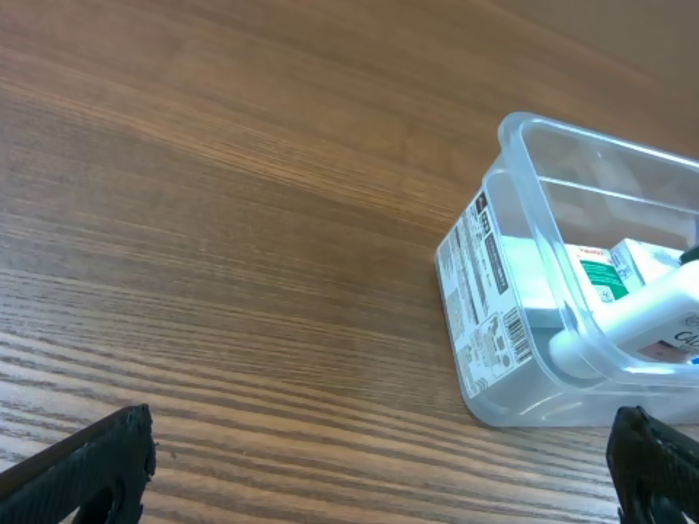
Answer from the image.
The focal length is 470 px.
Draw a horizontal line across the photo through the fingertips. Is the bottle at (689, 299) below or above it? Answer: above
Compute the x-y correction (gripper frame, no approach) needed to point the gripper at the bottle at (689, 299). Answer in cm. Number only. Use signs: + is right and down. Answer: (12.6, 2.6)
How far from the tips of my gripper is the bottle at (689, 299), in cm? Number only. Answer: 16.1
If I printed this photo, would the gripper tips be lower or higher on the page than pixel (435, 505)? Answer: higher
